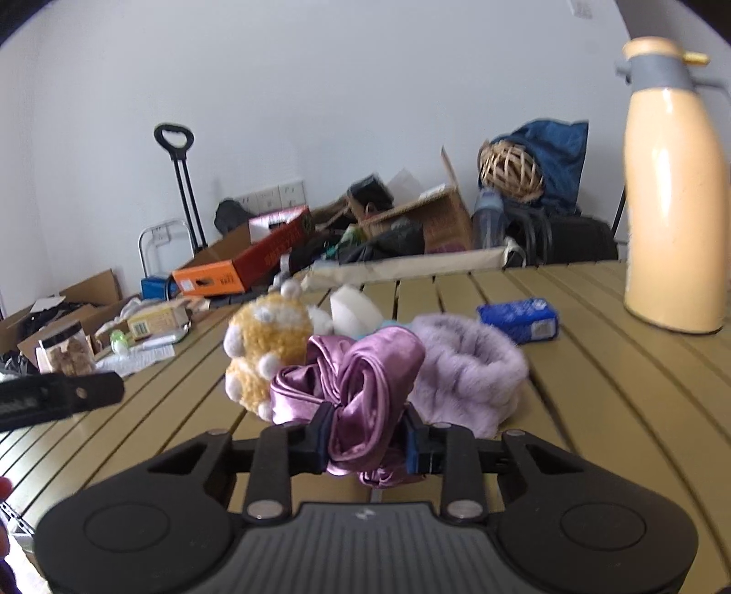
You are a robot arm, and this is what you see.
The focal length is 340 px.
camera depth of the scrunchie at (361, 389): 12 cm
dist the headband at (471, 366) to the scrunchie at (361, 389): 9 cm
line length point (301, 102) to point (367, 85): 23 cm
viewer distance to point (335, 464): 11 cm
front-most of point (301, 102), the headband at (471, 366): the headband at (471, 366)
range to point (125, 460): 22 cm
